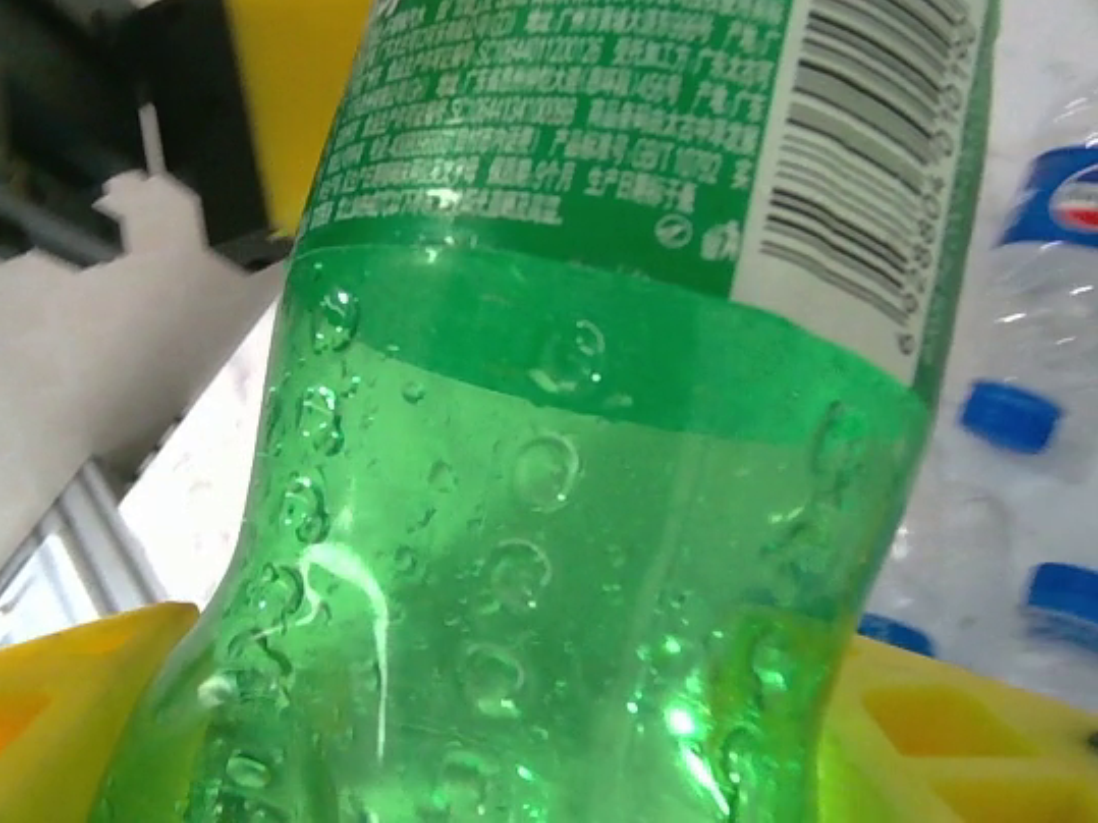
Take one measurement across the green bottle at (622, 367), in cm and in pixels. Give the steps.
Real span ~ 5.9 cm
Opposite edges: (290, 269), (921, 456)
Apparent span = sqrt((921 - 290)**2 + (456 - 269)**2) = 658 px
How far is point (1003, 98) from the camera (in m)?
0.386
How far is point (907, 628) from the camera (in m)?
0.273
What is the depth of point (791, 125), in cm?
6.6
